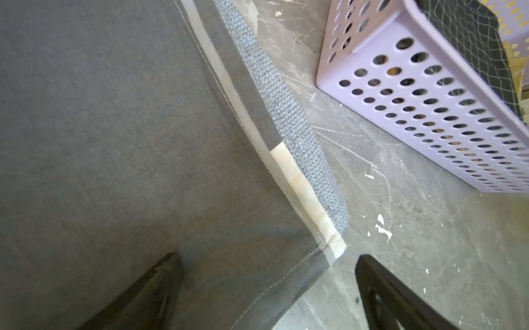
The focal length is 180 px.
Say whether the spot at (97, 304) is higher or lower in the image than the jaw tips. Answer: Lower.
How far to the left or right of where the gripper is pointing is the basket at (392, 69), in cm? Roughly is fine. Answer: 9 centimetres to the right.
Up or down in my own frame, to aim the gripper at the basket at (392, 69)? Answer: Up.
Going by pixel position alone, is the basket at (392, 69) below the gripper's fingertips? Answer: No.
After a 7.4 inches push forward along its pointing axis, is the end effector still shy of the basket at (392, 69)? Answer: no
